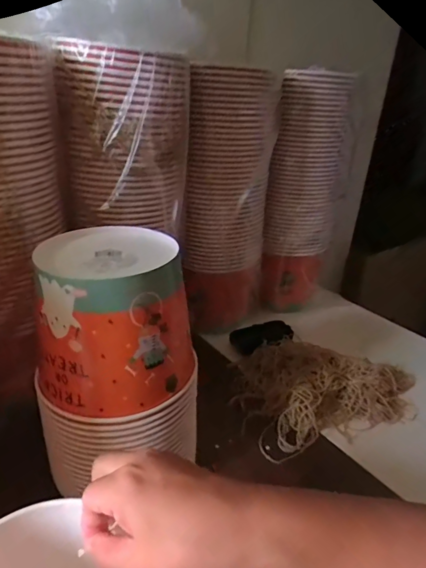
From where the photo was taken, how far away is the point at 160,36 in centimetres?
42.2

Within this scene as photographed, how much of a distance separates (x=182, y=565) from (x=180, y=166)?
16.49 inches

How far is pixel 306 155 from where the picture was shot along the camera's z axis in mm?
642

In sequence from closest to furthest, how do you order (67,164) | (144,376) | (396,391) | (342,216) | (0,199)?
1. (144,376)
2. (0,199)
3. (67,164)
4. (396,391)
5. (342,216)

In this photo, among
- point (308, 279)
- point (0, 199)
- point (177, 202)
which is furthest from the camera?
point (308, 279)

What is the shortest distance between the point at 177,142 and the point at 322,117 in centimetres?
24.1

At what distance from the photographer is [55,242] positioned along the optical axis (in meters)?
0.380

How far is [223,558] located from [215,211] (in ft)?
1.505

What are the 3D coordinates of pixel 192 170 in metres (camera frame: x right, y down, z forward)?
(-0.030, -0.164, 0.576)

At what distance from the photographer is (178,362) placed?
0.385m

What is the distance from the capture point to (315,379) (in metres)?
0.573

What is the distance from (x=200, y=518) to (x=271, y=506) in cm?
4.6

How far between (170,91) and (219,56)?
1.608 feet

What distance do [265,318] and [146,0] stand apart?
1.859ft

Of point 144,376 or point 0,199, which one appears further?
point 0,199

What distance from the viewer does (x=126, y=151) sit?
464mm

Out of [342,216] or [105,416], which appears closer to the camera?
[105,416]

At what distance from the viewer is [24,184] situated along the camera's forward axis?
1.394 feet

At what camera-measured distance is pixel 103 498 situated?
0.820ft

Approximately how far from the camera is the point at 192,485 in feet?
0.809

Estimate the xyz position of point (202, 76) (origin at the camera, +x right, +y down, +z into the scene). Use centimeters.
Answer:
(-1.3, -26.7, 51.4)

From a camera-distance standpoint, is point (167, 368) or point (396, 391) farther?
point (396, 391)

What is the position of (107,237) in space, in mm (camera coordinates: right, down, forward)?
(-107, -47, 405)
